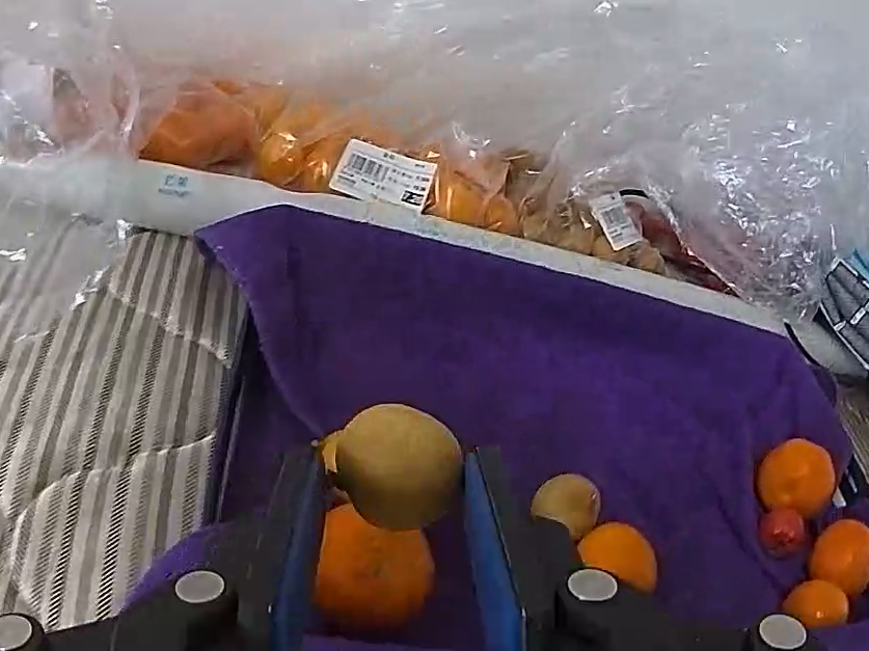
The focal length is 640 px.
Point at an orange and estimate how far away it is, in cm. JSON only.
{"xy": [619, 549], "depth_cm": 20.5}
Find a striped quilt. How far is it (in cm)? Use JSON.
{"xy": [19, 502], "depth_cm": 18.6}
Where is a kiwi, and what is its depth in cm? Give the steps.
Location: (400, 455)
Opposite edges: (399, 404), (399, 529)
Size in pixels = 529 − 404 = 125 px
Physical size ≈ 2.4 cm
Distance = focal length × physical size ÷ size in pixels = 640 × 2.4 ÷ 125 = 12.3 cm
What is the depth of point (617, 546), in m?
0.206
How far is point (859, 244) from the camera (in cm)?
36.2
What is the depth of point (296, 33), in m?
0.391
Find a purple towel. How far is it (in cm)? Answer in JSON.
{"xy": [653, 399], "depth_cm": 31.4}
